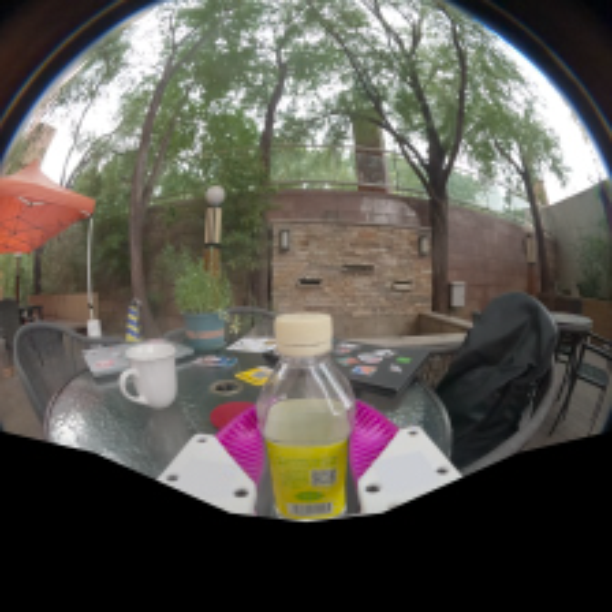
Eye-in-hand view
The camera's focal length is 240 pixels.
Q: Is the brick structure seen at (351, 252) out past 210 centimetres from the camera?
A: yes
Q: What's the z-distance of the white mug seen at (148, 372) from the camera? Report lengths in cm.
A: about 30 centimetres
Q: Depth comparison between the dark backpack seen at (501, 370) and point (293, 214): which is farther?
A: point (293, 214)
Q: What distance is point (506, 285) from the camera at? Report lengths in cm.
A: about 373 centimetres
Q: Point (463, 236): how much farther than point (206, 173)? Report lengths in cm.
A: about 63 centimetres
